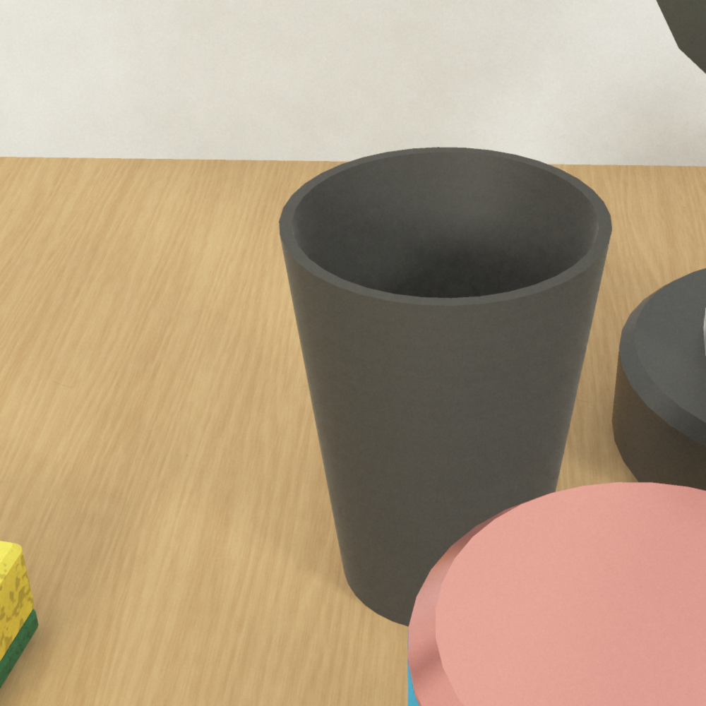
Nearer to camera: the cup near (439, 371), or point (459, 619)?
Answer: Going with point (459, 619).
Is point (668, 85) farther from the camera than point (673, 463), or is it the other way around?
Answer: Point (668, 85) sits farther back.
does point (73, 383) exceed 300 millimetres in distance from the camera
Answer: yes
